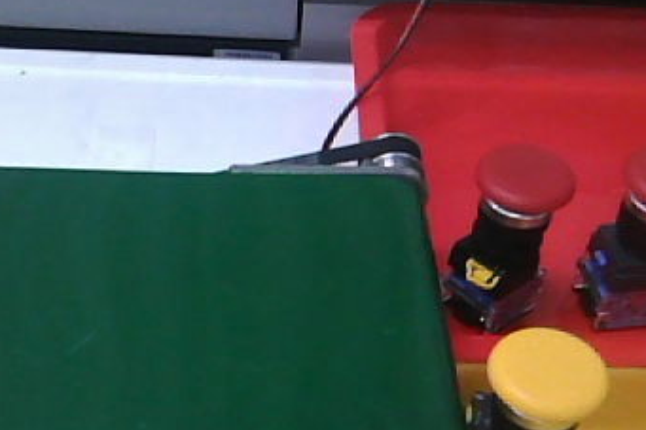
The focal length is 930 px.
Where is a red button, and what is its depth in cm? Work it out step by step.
Position in the image: (521, 177)
Opposite edges: (478, 163), (571, 194)
Span in pixels = √((571 - 478)² + (194 - 163)²) = 98 px
True span ≈ 3.7 cm
Distance from the camera = focal length · true span / span in pixels = 930 · 3.7 / 98 = 35.1 cm
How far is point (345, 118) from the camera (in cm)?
46.2
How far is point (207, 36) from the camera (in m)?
0.544
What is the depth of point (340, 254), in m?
0.340
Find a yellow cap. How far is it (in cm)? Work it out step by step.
Position in the image: (552, 379)
Opposite edges: (514, 333), (582, 418)
Span in pixels = √((582 - 514)² + (418 - 333)²) = 109 px
True span ≈ 3.5 cm
Distance from the camera = focal length · true span / span in pixels = 930 · 3.5 / 109 = 29.9 cm
